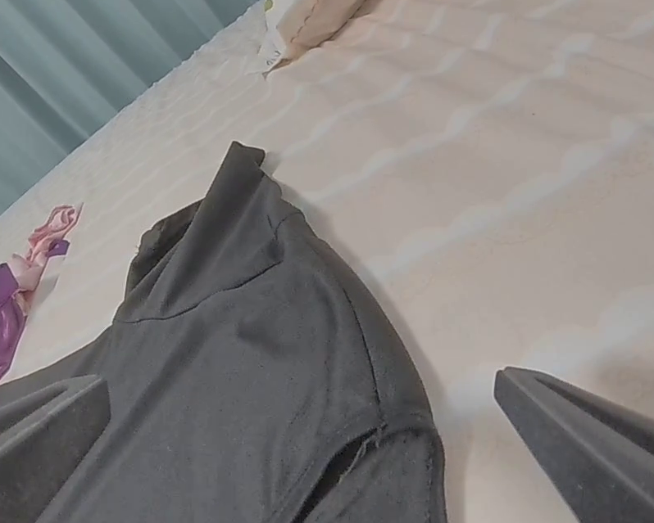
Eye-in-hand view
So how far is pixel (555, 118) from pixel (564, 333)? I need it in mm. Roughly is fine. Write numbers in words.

one hundred fifteen millimetres

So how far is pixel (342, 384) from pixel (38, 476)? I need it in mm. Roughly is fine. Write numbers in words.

one hundred twelve millimetres

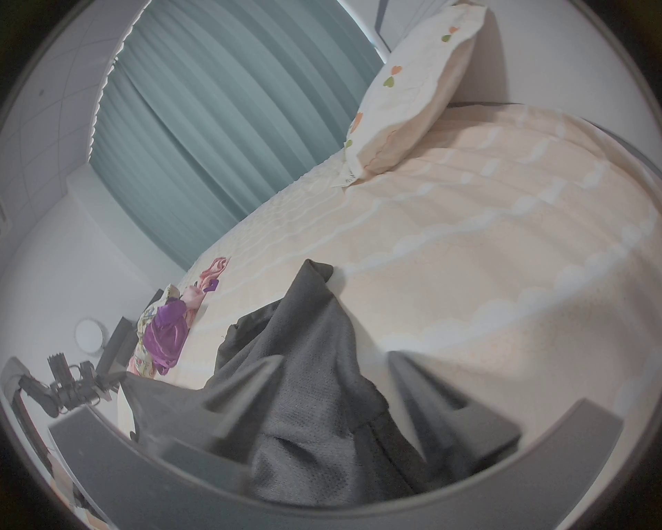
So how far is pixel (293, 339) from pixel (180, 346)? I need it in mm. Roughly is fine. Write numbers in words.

three hundred fifty-six millimetres

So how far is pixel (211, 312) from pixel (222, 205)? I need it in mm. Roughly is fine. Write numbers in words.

one thousand four hundred fifty-two millimetres

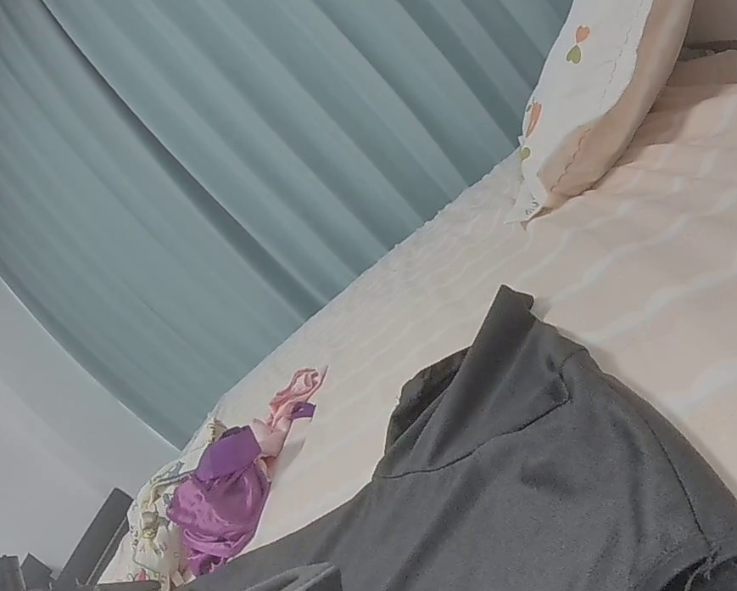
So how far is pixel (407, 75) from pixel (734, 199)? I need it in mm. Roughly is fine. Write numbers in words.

one thousand three hundred thirty-eight millimetres

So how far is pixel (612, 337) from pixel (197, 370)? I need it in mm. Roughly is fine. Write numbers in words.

two thousand three hundred six millimetres

